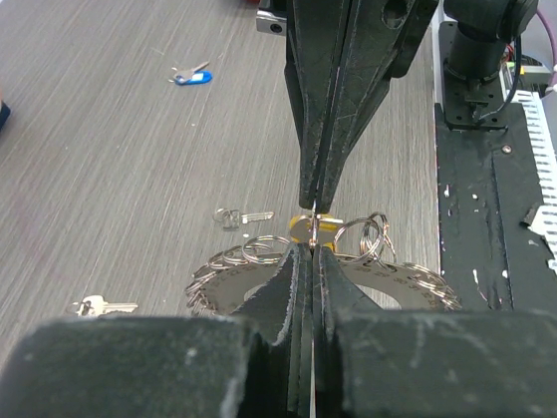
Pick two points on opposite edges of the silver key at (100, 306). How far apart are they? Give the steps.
Physical span: about 5.5 cm
Opposite edges: (79, 306), (138, 306)
Span in the image = 138 - 79 = 59 px
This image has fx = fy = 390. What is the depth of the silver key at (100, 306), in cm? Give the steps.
Depth = focal length * physical span / span in the image = 390 * 5.5 / 59 = 36.4 cm
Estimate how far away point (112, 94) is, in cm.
51.0
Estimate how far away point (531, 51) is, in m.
0.52
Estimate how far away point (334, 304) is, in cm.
8.7
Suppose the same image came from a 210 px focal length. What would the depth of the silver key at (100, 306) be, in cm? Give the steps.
Depth = focal length * physical span / span in the image = 210 * 5.5 / 59 = 19.6 cm
